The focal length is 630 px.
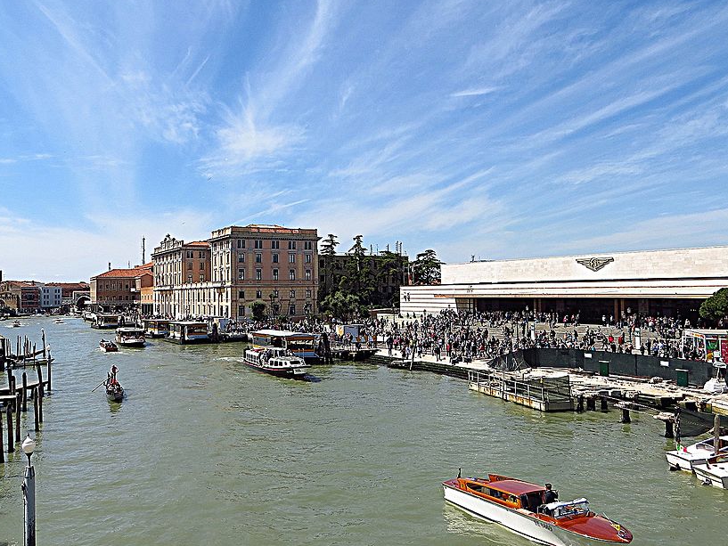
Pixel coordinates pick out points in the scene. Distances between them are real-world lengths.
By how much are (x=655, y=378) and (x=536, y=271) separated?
35411 millimetres

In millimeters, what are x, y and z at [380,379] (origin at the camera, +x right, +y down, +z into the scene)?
(1183, 7660, 45494)

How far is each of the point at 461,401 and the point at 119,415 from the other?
18.8 m

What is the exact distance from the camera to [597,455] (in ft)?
82.1

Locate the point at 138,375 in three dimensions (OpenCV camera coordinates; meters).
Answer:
(-17.86, 8.12, 49.41)

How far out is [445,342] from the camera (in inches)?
2209

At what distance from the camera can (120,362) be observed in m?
59.9

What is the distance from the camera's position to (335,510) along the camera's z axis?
750 inches

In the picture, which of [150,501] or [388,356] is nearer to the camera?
[150,501]

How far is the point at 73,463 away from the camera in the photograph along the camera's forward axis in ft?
78.3

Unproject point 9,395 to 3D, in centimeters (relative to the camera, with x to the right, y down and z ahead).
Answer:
(-2001, 690, 3489)

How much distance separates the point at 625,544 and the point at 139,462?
55.6ft

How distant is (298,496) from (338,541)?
3.52 metres

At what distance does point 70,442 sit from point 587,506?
21387 millimetres

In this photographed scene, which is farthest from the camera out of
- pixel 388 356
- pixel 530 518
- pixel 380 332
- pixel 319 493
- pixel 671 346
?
pixel 380 332

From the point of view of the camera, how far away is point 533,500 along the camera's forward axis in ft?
56.7

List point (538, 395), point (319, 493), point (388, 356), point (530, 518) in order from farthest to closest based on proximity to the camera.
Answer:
point (388, 356), point (538, 395), point (319, 493), point (530, 518)

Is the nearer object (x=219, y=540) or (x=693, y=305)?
(x=219, y=540)

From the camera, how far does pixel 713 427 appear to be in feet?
80.8

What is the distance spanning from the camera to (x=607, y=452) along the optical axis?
25.4 meters

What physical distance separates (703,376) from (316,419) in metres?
21.6

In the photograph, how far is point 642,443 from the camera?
2684 centimetres

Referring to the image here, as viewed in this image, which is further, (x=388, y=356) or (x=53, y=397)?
(x=388, y=356)
